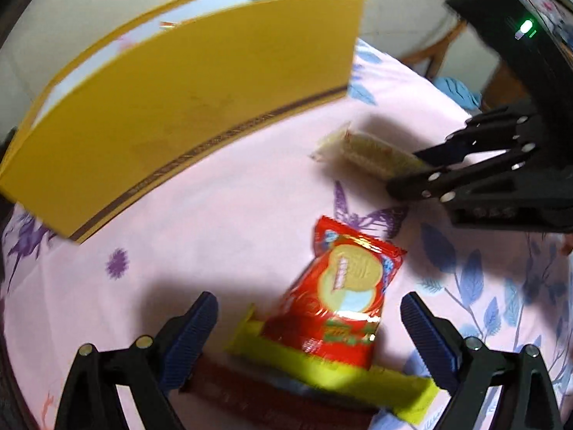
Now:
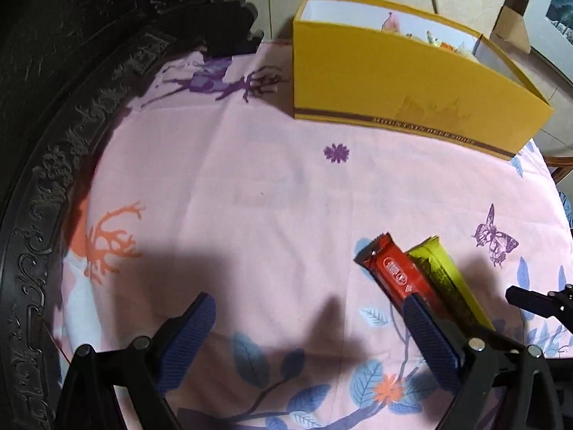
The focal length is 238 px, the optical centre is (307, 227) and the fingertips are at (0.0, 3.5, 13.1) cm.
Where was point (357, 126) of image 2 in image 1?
[125, 210]
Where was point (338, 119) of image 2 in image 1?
[105, 219]
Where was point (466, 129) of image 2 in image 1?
[243, 112]
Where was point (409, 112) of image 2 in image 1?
[154, 155]
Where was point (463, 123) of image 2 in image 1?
[230, 110]
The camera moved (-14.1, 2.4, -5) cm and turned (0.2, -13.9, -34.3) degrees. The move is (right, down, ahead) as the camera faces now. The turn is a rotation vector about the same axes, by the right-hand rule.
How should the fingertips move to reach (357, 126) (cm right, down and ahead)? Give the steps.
In image 1: (125, 210)
Lens distortion: too large to triangulate
Depth ≈ 25.3 cm
Right of the camera ≈ 5.8 cm
Down from the camera ≈ -11.7 cm
Offset = (right, down, depth) − fingertips = (5.8, -11.7, 25.3) − (0.0, 3.5, 13.1) = (5.8, -15.2, 12.2) cm
Is that point where the fingertips would close? no
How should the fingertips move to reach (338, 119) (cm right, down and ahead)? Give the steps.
In image 1: (105, 219)
Lens distortion: too large to triangulate
Depth ≈ 24.8 cm
Right of the camera ≈ 3.5 cm
Down from the camera ≈ -12.1 cm
Offset = (right, down, depth) − fingertips = (3.5, -12.1, 24.8) − (0.0, 3.5, 13.1) = (3.5, -15.6, 11.7) cm
Is that point where the fingertips would close? no
